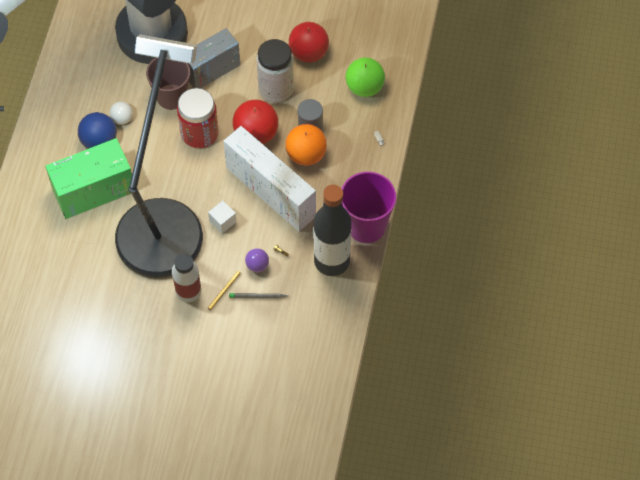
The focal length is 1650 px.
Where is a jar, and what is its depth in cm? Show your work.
Location: (275, 70)
Endpoints: (257, 70), (292, 70)
Apparent span = 292 - 257 = 35 px
True span ≈ 5.9 cm
Depth = focal length × true span / apparent span = 1650 × 5.9 / 35 = 278.1 cm
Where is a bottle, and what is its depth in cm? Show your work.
Location: (186, 278)
Endpoints: (173, 279), (198, 275)
Apparent span = √((198 - 173)² + (279 - 275)²) = 25 px
True span ≈ 4.1 cm
Depth = focal length × true span / apparent span = 1650 × 4.1 / 25 = 270.6 cm
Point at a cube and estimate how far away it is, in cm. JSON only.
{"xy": [222, 217], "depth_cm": 273.1}
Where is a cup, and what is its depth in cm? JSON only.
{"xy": [170, 82], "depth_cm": 287.9}
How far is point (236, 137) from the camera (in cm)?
273.3
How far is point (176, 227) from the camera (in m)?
2.739
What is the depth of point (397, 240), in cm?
356.3
